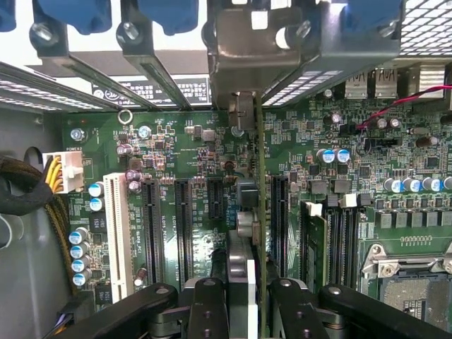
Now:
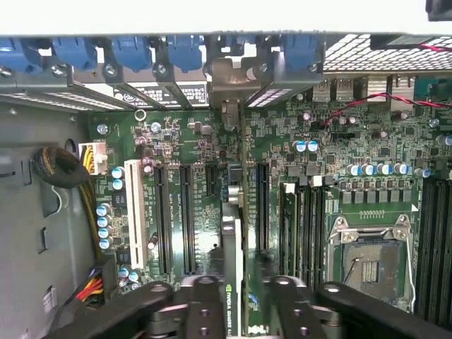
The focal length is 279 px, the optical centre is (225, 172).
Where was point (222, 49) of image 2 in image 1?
[233, 1]
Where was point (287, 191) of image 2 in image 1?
[312, 213]
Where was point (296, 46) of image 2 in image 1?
out of view
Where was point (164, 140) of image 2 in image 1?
[156, 148]
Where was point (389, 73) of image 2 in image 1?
[449, 60]
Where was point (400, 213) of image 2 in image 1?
[450, 239]
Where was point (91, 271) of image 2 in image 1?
[59, 317]
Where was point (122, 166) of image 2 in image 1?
[102, 181]
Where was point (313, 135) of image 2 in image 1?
[342, 141]
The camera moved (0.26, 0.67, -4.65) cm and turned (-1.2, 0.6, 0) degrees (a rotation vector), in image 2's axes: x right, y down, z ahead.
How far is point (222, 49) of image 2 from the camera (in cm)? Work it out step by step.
Match in image 1: (233, 1)
Lens distortion: small
Corrected for the turn = (233, 1) rotated by (1.2, -0.6, 0) degrees = (230, -7)
Shift in y = -7 - 49 = -56 px
Pixels from centre = -7 - 172 = -179 px
Depth = (focal length × move down - pixels from centre × move ahead) / shift = (279 × 0.67 - (-179) × (-4.65)) / (-56) = (186.93 - 832.35) / (-56) = -645.42 / (-56) = 11.5 cm
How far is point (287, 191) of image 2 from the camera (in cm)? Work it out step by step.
Match in image 1: (312, 213)
Lens distortion: small
Corrected for the turn = (312, 213) rotated by (1.2, -0.6, 0) degrees = (309, 207)
Shift in x = 309 - 287 = 22 px
Pixels from centre = 309 - 225 = 84 px
Depth = (focal length × move right - pixels from centre × move ahead) / shift = (279 × 0.26 - 84 × (-4.65)) / 22 = (72.54 - (-390.6)) / 22 = 463.14 / 22 = 21.1 cm
